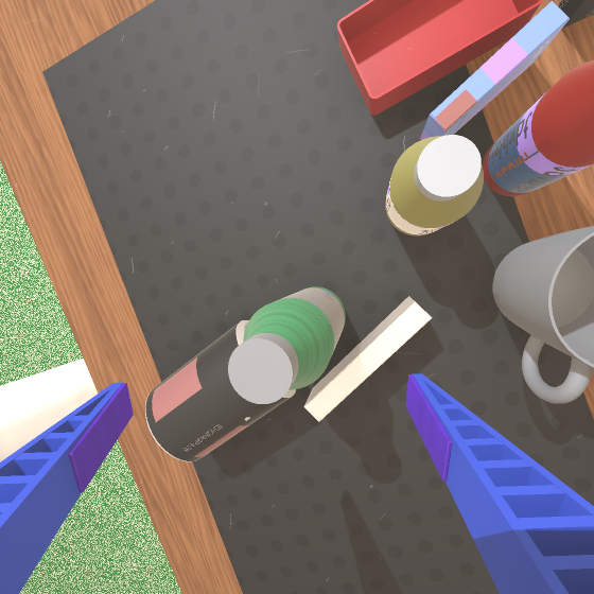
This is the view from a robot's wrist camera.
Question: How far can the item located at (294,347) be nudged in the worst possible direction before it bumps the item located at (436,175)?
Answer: 75 millimeters.

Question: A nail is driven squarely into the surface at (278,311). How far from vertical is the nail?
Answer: 68°.

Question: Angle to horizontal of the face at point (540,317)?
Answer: 89°.

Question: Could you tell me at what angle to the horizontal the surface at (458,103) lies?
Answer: 0°.

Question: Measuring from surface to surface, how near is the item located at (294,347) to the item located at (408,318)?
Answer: 17 millimeters.

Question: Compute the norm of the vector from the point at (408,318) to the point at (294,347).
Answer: 119 millimeters.

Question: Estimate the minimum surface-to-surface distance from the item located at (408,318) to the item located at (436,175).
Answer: 50 millimeters.

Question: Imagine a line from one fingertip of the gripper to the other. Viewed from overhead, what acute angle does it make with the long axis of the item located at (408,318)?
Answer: 45°.

